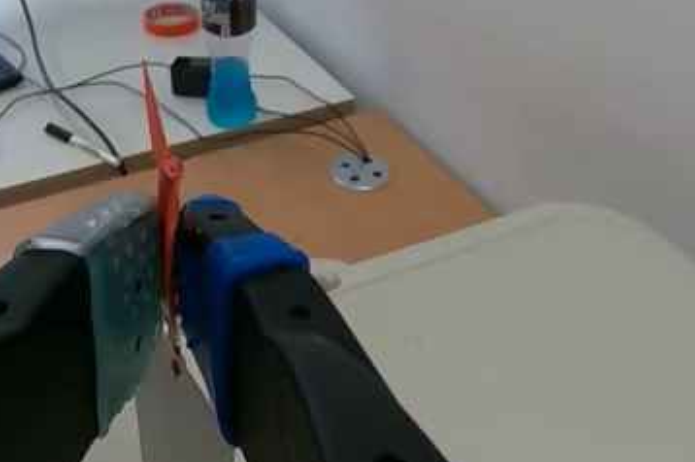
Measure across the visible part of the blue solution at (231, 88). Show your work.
Actual size ~ 9.8 cm
Edge pixels: (231, 57), (231, 127)
Size in the image = 127 - 57 = 70 px
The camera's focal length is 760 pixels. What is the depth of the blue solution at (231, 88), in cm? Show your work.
Depth = focal length * actual size / size in the image = 760 * 9.8 / 70 = 106.4 cm
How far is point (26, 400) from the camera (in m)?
0.09
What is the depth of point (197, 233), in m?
0.12
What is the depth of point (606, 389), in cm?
42.1
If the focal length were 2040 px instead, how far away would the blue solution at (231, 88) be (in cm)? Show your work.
Depth = focal length * actual size / size in the image = 2040 * 9.8 / 70 = 285.6 cm
